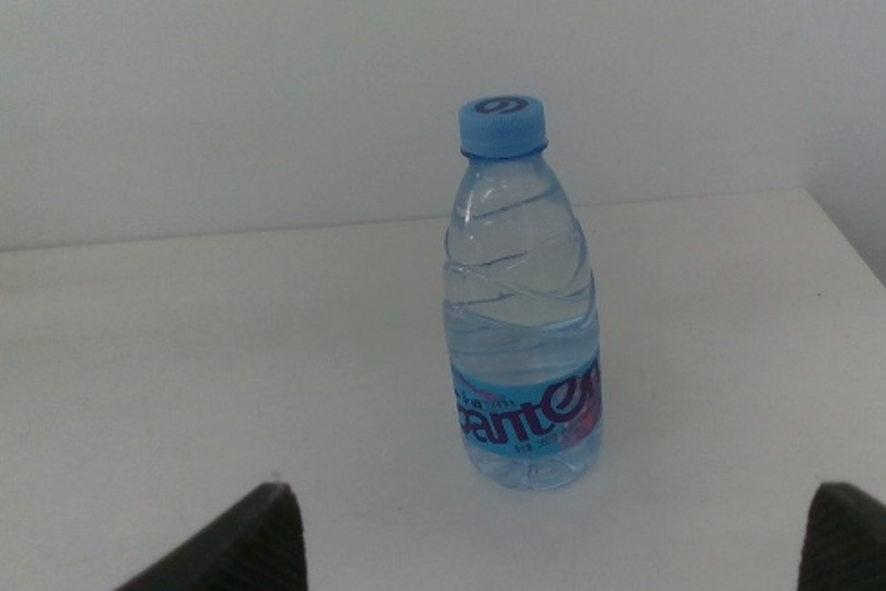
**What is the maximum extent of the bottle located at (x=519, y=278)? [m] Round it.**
Around 0.17m.

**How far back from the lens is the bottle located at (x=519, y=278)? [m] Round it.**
Around 0.31m.

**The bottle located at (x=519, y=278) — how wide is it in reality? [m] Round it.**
Around 0.06m.

